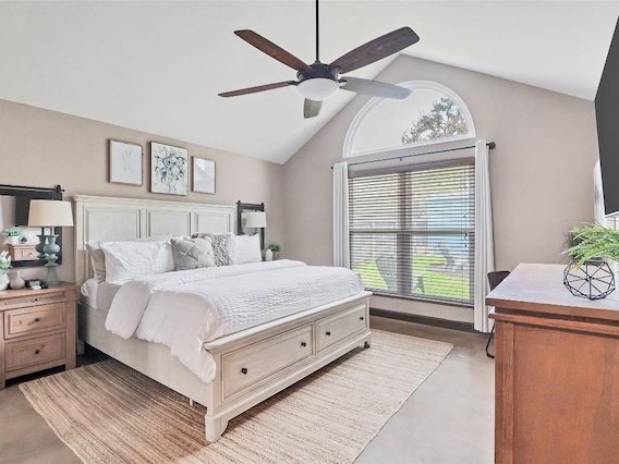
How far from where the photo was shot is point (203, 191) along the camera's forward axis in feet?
14.8

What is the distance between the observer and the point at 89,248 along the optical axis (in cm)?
310

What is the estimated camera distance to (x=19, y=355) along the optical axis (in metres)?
2.62

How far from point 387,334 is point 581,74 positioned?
3.04m

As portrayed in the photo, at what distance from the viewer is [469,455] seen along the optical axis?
1.93 meters

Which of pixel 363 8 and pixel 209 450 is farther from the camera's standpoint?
pixel 363 8

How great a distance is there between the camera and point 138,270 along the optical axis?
10.0ft

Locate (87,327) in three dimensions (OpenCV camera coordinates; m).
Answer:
(-2.11, 0.91, 3.13)

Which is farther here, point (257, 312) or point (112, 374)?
point (112, 374)

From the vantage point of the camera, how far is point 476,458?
192 centimetres

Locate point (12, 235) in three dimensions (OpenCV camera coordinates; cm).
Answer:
(-259, 3, 285)

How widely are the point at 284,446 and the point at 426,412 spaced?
40.6 inches

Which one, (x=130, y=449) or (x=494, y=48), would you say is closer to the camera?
(x=130, y=449)

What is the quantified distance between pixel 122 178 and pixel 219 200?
1361 millimetres

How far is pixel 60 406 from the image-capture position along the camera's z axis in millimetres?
2309

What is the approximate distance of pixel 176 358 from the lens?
220 centimetres

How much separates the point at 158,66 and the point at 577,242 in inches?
161

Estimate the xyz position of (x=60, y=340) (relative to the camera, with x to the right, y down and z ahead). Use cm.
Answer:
(-217, 94, 287)

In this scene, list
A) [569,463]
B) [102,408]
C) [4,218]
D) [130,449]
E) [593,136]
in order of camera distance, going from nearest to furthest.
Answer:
1. [569,463]
2. [130,449]
3. [102,408]
4. [4,218]
5. [593,136]

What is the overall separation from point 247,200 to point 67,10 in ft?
10.3

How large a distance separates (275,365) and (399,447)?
92 centimetres

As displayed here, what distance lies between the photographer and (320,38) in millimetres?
3532

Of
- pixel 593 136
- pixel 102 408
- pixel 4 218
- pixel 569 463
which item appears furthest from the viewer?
pixel 593 136
